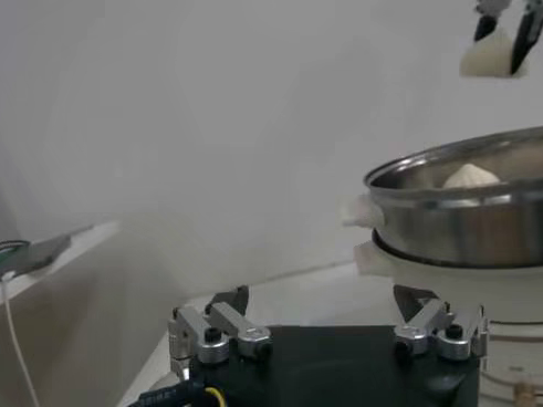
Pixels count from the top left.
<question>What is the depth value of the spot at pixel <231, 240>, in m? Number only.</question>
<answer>0.782</answer>
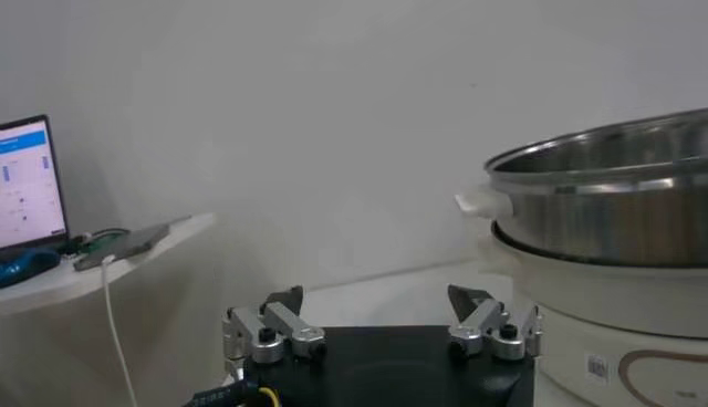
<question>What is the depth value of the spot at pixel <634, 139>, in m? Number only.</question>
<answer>0.441</answer>
